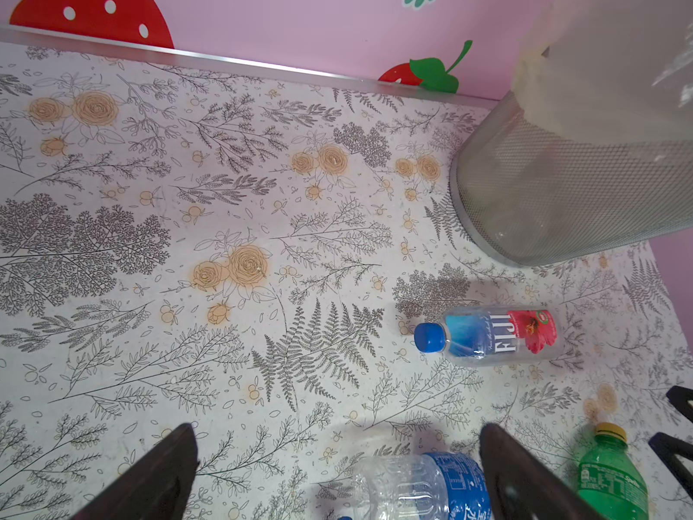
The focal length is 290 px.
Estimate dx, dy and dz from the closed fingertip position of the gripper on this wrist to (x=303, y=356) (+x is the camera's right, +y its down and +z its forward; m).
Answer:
(-0.044, 0.043, 0.211)

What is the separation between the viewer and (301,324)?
31.2cm

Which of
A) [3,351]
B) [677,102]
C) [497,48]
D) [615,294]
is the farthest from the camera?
[615,294]

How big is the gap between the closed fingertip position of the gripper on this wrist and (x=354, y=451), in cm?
24.0

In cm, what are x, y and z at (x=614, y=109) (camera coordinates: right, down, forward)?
(19.9, -10.4, 22.3)

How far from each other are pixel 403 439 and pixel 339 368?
10.2 cm

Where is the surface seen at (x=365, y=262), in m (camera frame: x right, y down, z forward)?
(0.023, 0.004, 0.356)

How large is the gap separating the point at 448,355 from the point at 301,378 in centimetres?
16.5

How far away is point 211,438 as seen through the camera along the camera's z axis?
26.0 cm

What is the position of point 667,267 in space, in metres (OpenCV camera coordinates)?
(0.602, 0.013, 0.553)

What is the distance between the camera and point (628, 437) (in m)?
0.406

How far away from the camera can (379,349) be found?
331 mm

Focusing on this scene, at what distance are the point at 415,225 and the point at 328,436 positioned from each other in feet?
0.850

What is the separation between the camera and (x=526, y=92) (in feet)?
0.936

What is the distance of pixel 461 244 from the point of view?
407 millimetres

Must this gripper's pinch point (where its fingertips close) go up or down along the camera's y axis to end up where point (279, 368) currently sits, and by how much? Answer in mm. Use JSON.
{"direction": "down", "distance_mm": 51}

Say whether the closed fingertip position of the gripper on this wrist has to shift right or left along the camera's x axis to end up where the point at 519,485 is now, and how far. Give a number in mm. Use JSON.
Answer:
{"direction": "right", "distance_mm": 45}

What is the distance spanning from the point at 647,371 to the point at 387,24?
2.008 ft

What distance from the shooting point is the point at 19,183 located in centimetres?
27.1

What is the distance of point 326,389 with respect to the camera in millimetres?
302

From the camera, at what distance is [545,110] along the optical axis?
26.6cm

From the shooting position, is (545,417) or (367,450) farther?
(545,417)

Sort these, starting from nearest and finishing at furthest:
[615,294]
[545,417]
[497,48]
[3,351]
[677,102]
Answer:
[677,102], [3,351], [545,417], [497,48], [615,294]

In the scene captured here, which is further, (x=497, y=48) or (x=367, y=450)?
(x=497, y=48)

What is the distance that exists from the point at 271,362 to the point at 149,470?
22.9 cm

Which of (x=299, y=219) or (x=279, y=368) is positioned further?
(x=299, y=219)

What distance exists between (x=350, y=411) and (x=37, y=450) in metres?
0.264
